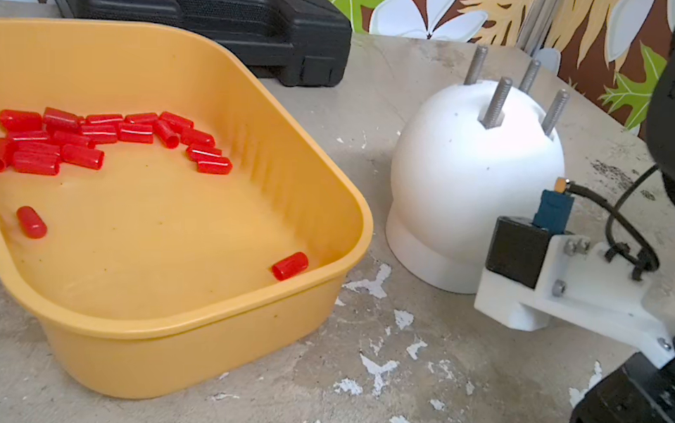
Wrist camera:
[request] Which is the more distant of the spot at [603, 37] and the spot at [500, 151]?
[reply] The spot at [603, 37].
[request] How far are the spot at [156, 39] and the spot at [523, 315] from each other?
[reply] Roughly 30.5 cm.
[request] Estimate depth: the spot at [596, 78].
[reply] Roughly 78.5 cm.
